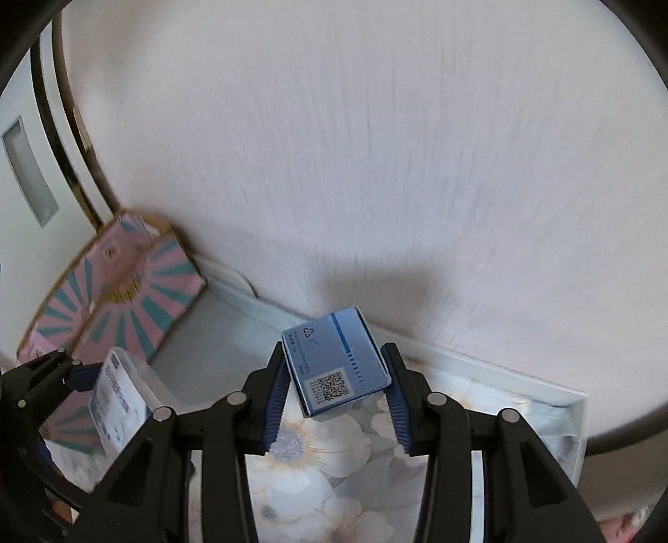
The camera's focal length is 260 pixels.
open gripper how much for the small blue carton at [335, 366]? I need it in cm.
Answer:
3.6
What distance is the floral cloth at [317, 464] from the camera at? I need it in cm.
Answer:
19.1
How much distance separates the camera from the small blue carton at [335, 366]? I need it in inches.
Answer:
3.8
